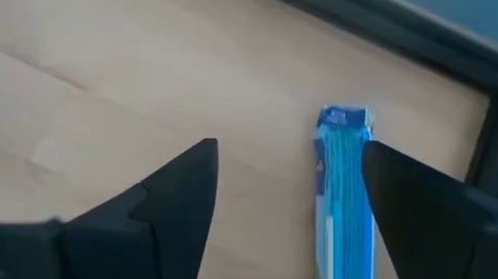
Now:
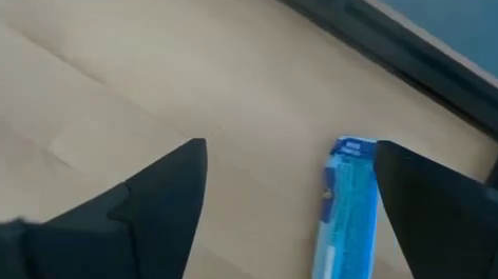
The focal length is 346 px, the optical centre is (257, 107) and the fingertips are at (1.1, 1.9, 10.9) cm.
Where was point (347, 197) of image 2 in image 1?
[338, 166]
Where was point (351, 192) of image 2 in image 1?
[342, 160]
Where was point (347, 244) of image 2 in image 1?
[345, 215]
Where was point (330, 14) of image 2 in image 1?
out of view
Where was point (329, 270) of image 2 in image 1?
[331, 243]
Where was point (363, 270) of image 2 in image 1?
[365, 238]
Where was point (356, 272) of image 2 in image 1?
[358, 243]
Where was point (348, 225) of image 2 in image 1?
[344, 195]
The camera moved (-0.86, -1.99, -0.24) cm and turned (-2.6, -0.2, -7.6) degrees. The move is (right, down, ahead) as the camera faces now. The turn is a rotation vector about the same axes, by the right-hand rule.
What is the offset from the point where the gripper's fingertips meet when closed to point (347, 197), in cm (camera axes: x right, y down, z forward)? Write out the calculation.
In image 1: (338, 166)
Lens distortion: small
With the camera's turn undone = (338, 166) rotated by (2.6, 0.2, 7.6) degrees = (331, 160)
Shift in y = 160 − 197 = -37 px
Pixels from centre = 160 − 107 = 53 px
Depth = (focal length × move down − pixels from centre × move ahead) ÷ shift = (346 × (-1.99) − 53 × (-0.24)) ÷ (-37) = (-688.54 − (-12.72)) ÷ (-37) = -675.82 ÷ (-37) = 18.3 cm
Right of the camera = (x − centre x) × depth ÷ focal length = (347 − 257) × 18.3 ÷ 346 = 4.8 cm
Down from the camera = (y − centre y) × depth ÷ focal length = (197 − 107) × 18.3 ÷ 346 = 4.8 cm
Offset = (right, down, depth) − fingertips = (4.8, 4.8, 18.3) − (1.1, 1.9, 10.9) = (3.7, 2.9, 7.4) cm
Is that point where the fingertips would close? no
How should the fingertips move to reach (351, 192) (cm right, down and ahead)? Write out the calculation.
In image 1: (342, 160)
Lens distortion: small
With the camera's turn undone = (342, 160) rotated by (2.6, 0.2, 7.6) degrees = (336, 155)
Shift in y = 155 − 192 = -37 px
Pixels from centre = 155 − 107 = 48 px
Depth = (focal length × move down − pixels from centre × move ahead) ÷ shift = (346 × (-1.99) − 48 × (-0.24)) ÷ (-37) = (-688.54 − (-11.52)) ÷ (-37) = -677.02 ÷ (-37) = 18.3 cm
Right of the camera = (x − centre x) × depth ÷ focal length = (351 − 257) × 18.3 ÷ 346 = 5.0 cm
Down from the camera = (y − centre y) × depth ÷ focal length = (192 − 107) × 18.3 ÷ 346 = 4.5 cm
Offset = (right, down, depth) − fingertips = (5.0, 4.5, 18.3) − (1.1, 1.9, 10.9) = (3.9, 2.6, 7.4) cm
Is that point where the fingertips would close? no
